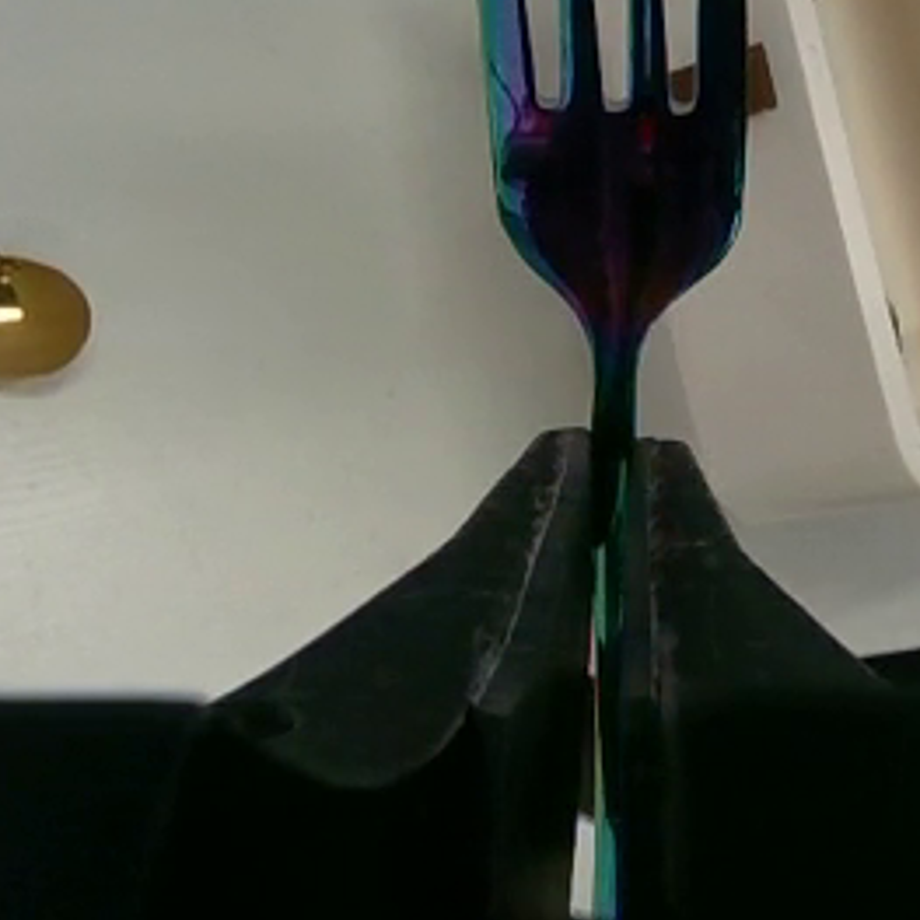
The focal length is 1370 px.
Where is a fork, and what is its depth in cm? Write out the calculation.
Position in the image: (620, 197)
Opposite edges: (506, 225), (741, 213)
Size in pixels = √((741 − 506)² + (225 − 213)²) = 235 px
Physical size ≈ 2.3 cm
Distance = focal length × physical size ÷ size in pixels = 1370 × 2.3 ÷ 235 = 13.4 cm
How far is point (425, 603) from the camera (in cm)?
9.5
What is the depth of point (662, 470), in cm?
12.9
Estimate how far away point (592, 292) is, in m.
0.14
